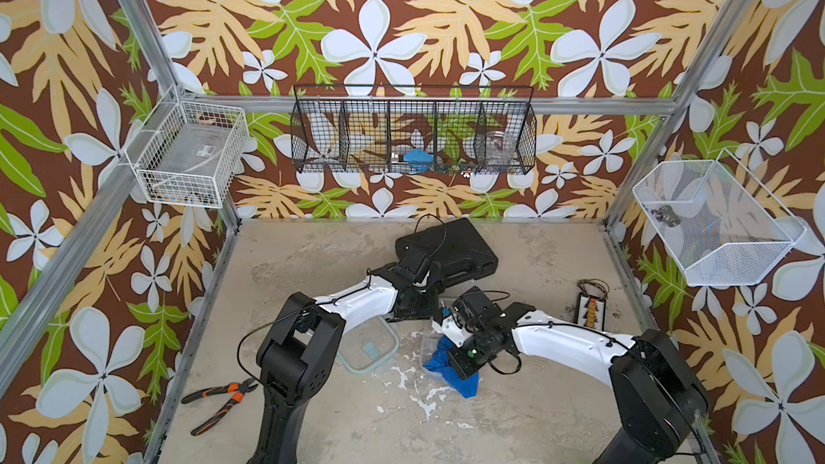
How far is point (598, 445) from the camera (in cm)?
82.4
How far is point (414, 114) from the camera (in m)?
0.95
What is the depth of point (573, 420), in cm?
85.8
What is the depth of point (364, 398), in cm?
89.5
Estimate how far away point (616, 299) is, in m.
1.06
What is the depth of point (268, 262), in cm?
113.0
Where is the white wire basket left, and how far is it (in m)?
(193, 153), 0.870 m
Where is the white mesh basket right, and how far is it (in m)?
(730, 231), 0.807 m
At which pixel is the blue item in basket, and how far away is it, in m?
(419, 160), 0.956 m
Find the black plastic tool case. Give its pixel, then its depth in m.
(444, 254), 1.061 m
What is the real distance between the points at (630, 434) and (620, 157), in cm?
83.6
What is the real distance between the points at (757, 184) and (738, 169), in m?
0.07
